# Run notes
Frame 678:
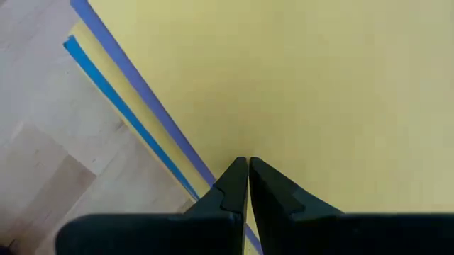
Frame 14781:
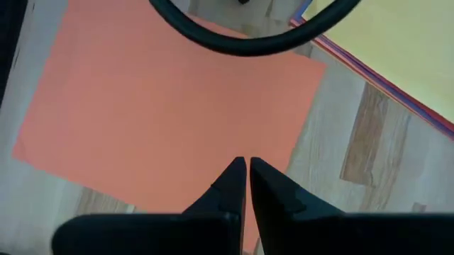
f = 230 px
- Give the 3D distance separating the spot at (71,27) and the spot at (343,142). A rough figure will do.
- 14 inches.
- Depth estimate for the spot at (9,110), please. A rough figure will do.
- 11 inches.
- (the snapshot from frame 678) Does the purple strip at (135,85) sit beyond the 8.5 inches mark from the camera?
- No.
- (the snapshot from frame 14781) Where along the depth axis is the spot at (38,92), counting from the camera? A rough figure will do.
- 11 inches.
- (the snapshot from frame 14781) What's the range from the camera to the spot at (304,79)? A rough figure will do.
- 10 inches.
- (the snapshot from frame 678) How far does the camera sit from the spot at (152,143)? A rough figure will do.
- 5 inches.
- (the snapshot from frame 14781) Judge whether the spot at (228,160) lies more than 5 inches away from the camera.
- Yes.
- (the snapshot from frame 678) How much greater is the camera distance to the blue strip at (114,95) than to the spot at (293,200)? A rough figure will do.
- 2 inches.
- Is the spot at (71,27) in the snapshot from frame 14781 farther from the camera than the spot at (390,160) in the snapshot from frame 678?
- Yes.
